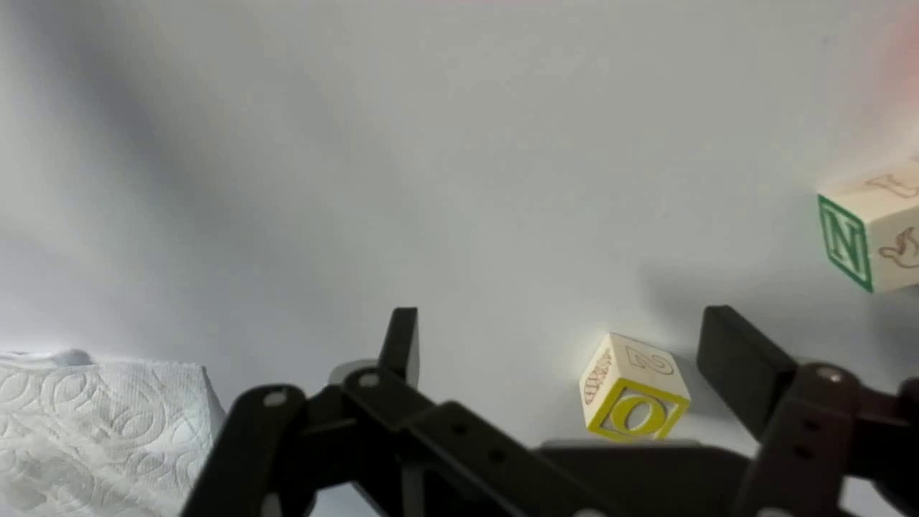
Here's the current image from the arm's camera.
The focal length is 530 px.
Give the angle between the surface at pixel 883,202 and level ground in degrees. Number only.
89
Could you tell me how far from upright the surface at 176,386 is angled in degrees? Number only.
86
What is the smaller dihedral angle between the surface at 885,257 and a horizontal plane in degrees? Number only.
2
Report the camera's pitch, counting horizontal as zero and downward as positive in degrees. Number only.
61
